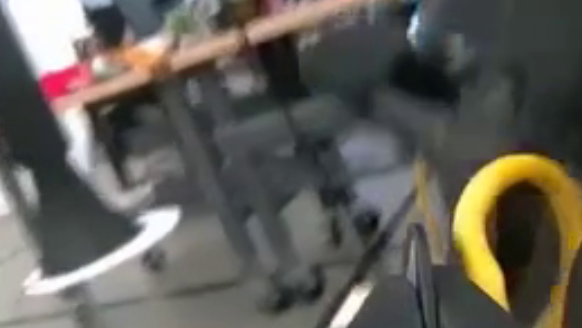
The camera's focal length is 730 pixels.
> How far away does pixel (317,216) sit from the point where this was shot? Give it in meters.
3.11 meters
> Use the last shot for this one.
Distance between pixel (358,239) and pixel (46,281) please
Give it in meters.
1.48 meters
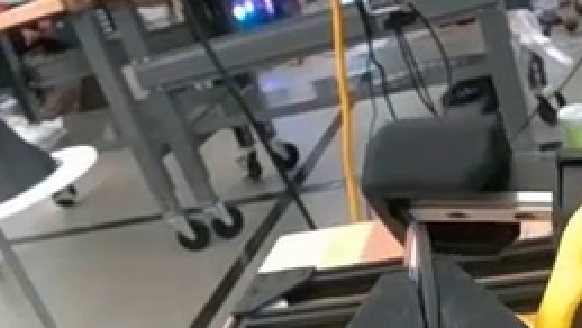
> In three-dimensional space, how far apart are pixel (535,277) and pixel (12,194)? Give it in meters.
1.42 meters
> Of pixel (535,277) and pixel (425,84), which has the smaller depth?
pixel (535,277)
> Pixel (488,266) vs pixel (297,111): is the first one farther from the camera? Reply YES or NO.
NO
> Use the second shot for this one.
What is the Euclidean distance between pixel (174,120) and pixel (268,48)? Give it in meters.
0.46 meters
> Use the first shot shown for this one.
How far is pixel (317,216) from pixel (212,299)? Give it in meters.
0.56 meters
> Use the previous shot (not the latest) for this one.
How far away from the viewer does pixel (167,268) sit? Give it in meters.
3.65 meters
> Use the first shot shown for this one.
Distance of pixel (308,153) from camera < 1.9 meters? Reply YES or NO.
NO
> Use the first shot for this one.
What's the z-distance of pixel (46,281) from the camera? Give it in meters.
1.71 meters
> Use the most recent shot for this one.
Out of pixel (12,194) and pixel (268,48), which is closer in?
pixel (12,194)
